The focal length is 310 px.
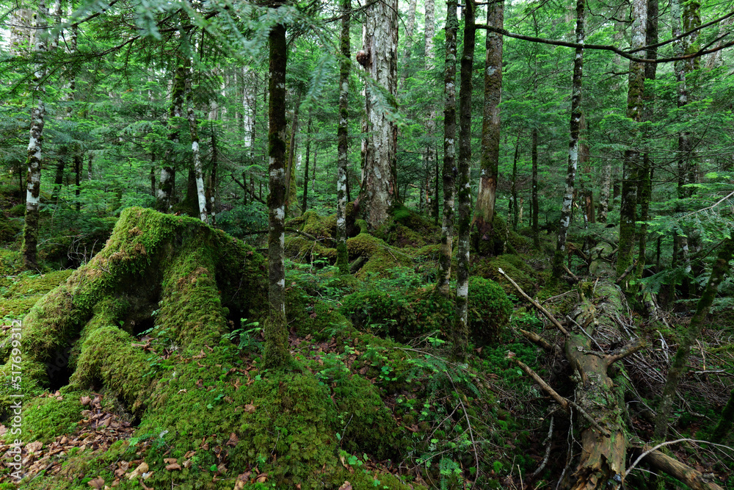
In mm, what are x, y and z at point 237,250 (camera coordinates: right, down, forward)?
(-2030, 80, 4891)

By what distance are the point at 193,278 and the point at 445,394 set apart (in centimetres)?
369

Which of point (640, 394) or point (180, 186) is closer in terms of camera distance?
point (640, 394)

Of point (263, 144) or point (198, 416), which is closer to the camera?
point (198, 416)

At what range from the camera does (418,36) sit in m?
25.3

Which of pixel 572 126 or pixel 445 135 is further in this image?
pixel 572 126

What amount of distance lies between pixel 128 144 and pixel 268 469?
15488mm

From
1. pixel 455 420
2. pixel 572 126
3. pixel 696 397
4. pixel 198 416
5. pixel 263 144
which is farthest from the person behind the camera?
pixel 263 144

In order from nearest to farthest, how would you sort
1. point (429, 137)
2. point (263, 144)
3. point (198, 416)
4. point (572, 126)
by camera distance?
point (198, 416)
point (572, 126)
point (429, 137)
point (263, 144)

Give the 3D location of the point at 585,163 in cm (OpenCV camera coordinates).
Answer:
(1052, -392, 1504)

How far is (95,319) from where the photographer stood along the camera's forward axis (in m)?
4.02

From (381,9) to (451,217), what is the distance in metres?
7.92

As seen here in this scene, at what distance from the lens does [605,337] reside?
16.2 ft

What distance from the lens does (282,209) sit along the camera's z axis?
3348 mm

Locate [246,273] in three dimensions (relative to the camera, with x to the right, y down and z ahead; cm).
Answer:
(-185, 44, 482)

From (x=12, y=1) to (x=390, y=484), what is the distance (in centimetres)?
1115

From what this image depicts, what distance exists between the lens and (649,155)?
23.0ft

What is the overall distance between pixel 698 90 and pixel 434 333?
10174mm

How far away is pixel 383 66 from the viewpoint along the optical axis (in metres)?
9.75

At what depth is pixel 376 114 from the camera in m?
10.2

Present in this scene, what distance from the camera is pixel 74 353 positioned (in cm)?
386

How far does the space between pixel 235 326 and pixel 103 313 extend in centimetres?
163

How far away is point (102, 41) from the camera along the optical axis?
132 inches
